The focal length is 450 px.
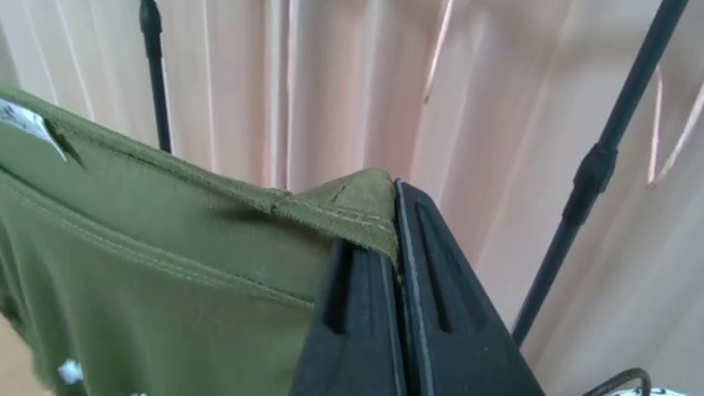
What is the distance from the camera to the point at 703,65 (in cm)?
62.7

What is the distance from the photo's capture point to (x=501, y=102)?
759 mm

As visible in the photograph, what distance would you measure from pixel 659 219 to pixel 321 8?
69.8 cm

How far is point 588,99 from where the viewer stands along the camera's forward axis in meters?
0.70

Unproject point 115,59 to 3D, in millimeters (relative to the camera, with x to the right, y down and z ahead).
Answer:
(-549, -321, 1043)

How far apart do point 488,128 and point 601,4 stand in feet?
0.81

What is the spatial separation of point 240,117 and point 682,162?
0.83 metres

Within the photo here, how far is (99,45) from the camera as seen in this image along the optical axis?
41.16 inches

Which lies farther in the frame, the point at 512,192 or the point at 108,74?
the point at 108,74

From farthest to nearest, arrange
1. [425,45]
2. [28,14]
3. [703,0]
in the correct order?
1. [28,14]
2. [425,45]
3. [703,0]

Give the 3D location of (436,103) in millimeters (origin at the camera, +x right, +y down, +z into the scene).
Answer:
(153, -171, 812)

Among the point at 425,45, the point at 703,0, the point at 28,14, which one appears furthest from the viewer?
the point at 28,14

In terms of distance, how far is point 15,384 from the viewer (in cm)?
101.3

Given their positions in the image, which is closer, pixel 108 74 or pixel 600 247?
pixel 600 247

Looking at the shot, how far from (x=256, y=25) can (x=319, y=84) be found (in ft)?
0.53

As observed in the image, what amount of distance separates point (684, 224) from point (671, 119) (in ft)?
0.65

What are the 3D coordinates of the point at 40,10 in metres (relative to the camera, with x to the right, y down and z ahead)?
(-0.734, -0.442, 1.058)

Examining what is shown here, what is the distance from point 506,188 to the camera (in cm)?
83.6

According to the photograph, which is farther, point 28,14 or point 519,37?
point 28,14

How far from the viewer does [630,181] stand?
2.450 ft

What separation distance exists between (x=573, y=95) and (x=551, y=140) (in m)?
0.08

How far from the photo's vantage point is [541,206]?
2.721 ft

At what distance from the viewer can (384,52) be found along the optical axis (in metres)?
0.80
